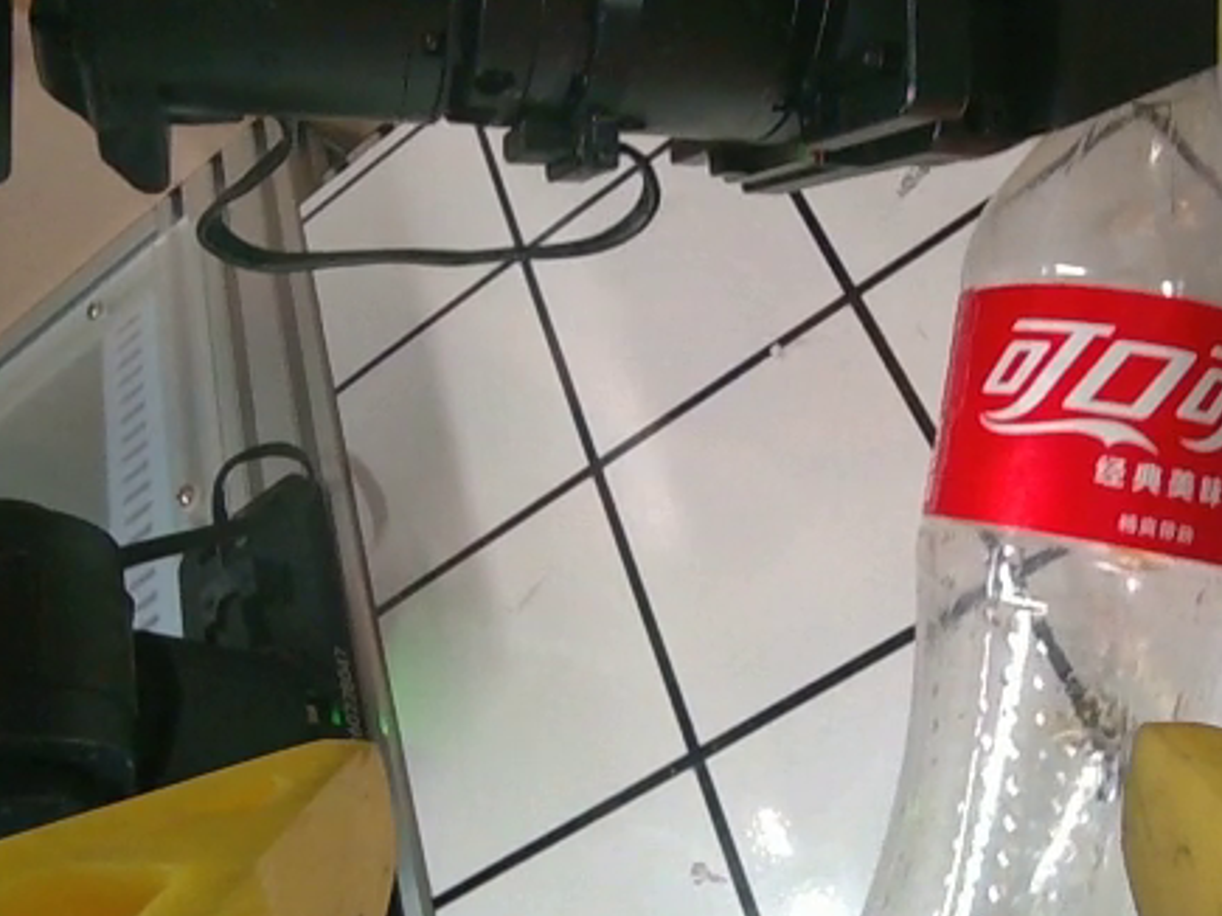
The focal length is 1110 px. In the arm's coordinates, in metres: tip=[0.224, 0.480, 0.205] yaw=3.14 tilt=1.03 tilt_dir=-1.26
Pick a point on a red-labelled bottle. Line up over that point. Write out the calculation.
Red-labelled bottle: at (1111, 408)
Going straight down, the gripper lands at: (1146, 897)
Error right in the image ≈ 0.023 m, ignoring height (the point only appears left of the landing spot because of the viewpoint)
Error up in the image ≈ 0.075 m
Image right, in the arm's axes = (cos(yaw), sin(yaw)) = (cos(3.14), sin(3.14)) = (-1.000, 0.002)
Image up, in the arm's axes = (-sin(yaw), cos(yaw)) = (-0.002, -1.000)
Move = error right · image right + error up · image up = 0.023 · (-1.000, 0.002) + 0.075 · (-0.002, -1.000) = (-0.023, -0.075) m
Goal = tip + move = (0.224, 0.480) + (-0.023, -0.075) = (0.201, 0.405) m
Distance to move = √((-0.023)² + (-0.075)²) = 0.078 m
Lined up before the move (within 0.02 m)? 0.078 ≥ 0.02, so no
